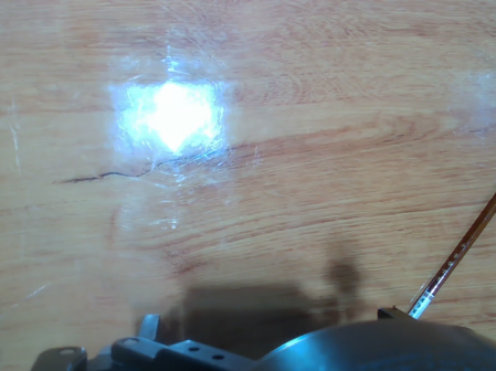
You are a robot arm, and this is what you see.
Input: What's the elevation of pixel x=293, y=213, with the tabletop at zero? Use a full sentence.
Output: Pixel x=293, y=213 is 0.0 cm above the tabletop.
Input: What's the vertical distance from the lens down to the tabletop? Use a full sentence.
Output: The lens's height over the tabletop is 42.4 cm.
